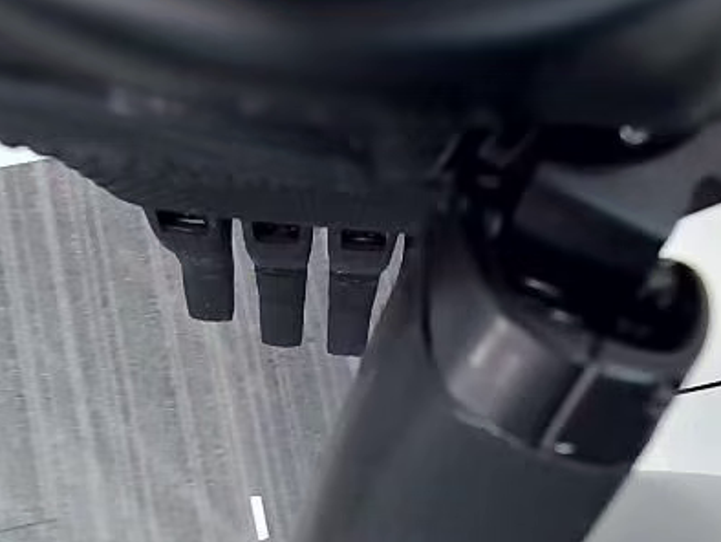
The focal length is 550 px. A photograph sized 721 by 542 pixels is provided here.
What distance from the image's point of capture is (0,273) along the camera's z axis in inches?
26.58

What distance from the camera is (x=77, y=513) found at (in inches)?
23.52

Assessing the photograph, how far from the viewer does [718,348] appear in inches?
16.85

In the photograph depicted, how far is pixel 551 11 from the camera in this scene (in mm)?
46

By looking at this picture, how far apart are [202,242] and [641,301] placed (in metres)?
0.090

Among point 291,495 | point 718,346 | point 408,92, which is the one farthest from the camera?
point 291,495

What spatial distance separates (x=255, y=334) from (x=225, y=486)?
0.178 m

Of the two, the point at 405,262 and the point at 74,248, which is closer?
the point at 405,262

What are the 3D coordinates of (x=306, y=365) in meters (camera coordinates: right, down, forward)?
(-0.064, 0.111, 0.644)

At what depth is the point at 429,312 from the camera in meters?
0.060

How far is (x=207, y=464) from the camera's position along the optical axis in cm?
61.2

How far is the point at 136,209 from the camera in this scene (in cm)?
69.7

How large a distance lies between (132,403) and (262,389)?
0.150 metres

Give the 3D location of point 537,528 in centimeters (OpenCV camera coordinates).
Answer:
(2.1, 3.0, 6.1)

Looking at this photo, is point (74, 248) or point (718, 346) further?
point (74, 248)

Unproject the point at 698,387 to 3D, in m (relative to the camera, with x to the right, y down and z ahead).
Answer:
(0.293, 0.100, 0.465)

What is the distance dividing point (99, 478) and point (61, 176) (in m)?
0.365

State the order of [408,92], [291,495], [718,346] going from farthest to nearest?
[291,495] > [718,346] > [408,92]

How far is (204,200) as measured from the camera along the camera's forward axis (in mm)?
81

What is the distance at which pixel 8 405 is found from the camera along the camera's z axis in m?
0.632

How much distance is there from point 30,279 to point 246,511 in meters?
0.375

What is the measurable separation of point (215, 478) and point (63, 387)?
0.677 ft

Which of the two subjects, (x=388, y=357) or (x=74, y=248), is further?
(x=74, y=248)
